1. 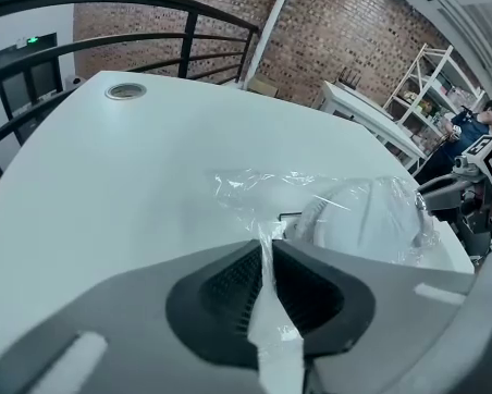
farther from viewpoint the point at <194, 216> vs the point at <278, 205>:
the point at <278, 205>
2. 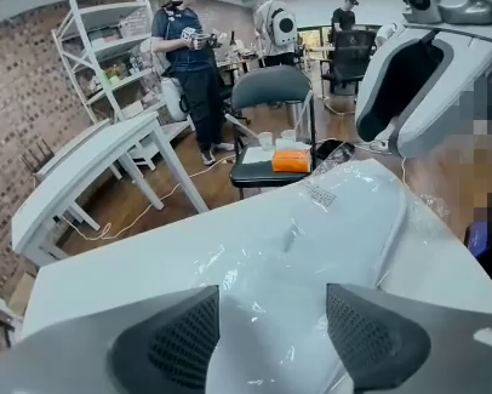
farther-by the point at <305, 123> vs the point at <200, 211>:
64 cm
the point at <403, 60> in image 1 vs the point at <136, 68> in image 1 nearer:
the point at <136, 68> in image 1
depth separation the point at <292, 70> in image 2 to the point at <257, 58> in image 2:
164 cm
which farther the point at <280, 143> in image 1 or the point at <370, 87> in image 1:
the point at <370, 87> in image 1
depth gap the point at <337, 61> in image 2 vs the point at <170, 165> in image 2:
58 cm
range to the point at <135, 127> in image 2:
72 cm
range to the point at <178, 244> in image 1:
13 cm
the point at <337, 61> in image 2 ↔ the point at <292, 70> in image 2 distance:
139 cm
